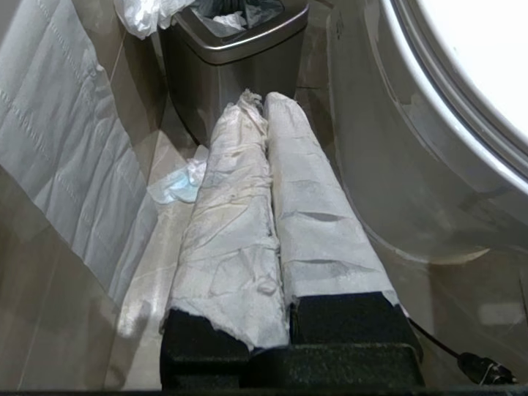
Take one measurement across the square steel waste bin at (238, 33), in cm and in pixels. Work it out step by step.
Actual span: about 21.5 cm
Opposite edges: (162, 48), (306, 21)
Apparent span = sqrt((306 - 162)^2 + (48 - 21)^2) = 147 px
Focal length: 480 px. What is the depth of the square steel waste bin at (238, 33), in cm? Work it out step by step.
Distance = focal length * actual span / apparent span = 480 * 21.5 / 147 = 70.2 cm
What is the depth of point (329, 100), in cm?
90.6
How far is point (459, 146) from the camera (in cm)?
38.5
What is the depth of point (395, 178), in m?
0.62
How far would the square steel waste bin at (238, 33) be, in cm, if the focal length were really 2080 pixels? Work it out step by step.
Distance = focal length * actual span / apparent span = 2080 * 21.5 / 147 = 304.2 cm
